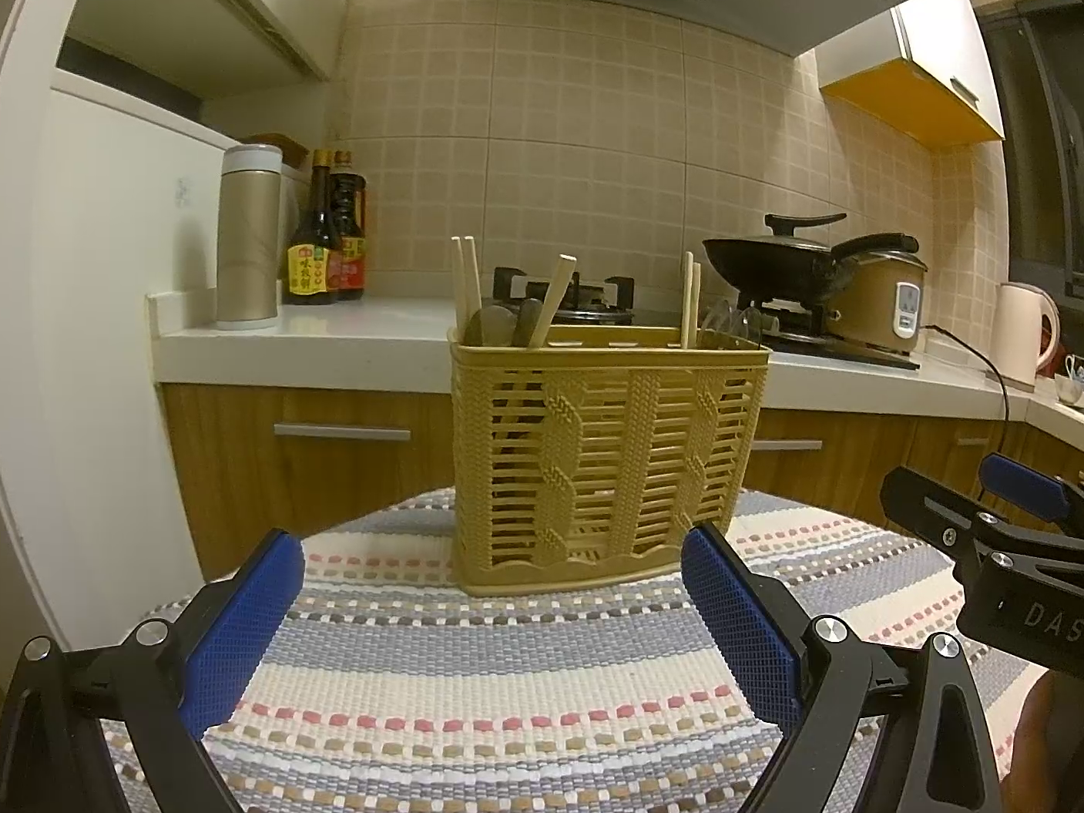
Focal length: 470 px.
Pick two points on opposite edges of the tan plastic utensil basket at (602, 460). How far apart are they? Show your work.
True size: about 15.6 cm
Edges: (609, 327), (613, 579)
Size in the image = sqrt((613 - 609)^2 + (579 - 327)^2) = 252 px
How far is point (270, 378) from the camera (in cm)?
41.7
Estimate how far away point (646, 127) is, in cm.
88.0
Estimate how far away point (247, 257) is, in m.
0.43
